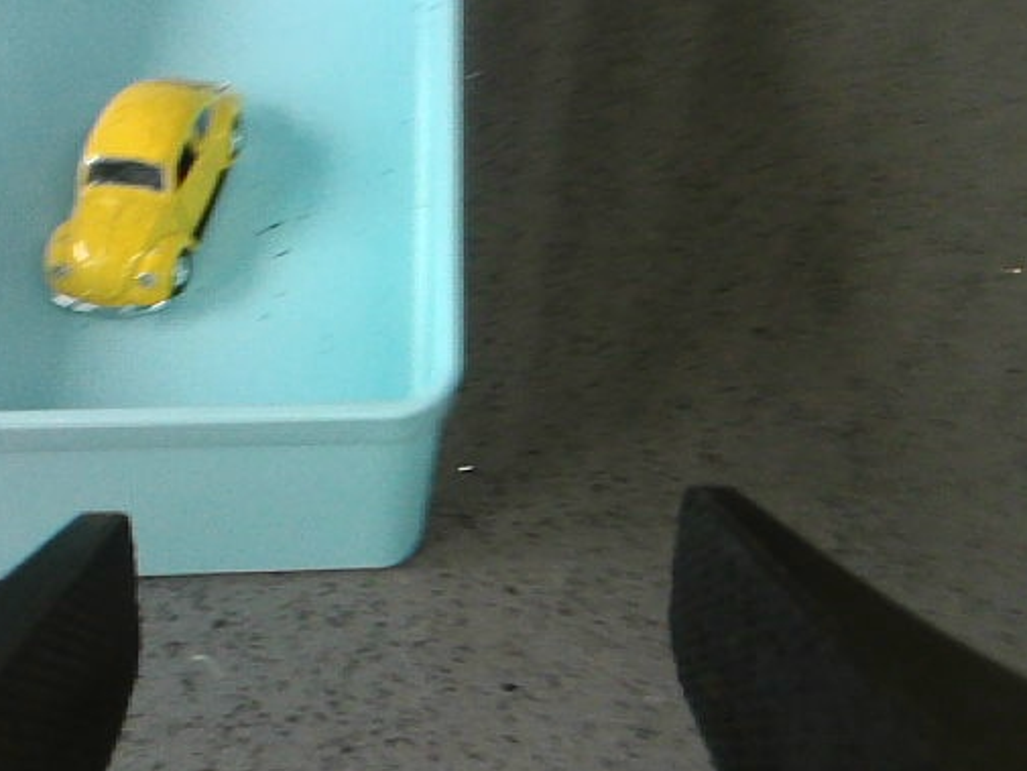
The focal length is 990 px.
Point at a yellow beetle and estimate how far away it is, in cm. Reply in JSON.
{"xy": [141, 190], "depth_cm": 34.7}
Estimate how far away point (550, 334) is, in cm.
35.6
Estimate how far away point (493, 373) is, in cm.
34.6
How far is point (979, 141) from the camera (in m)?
0.41
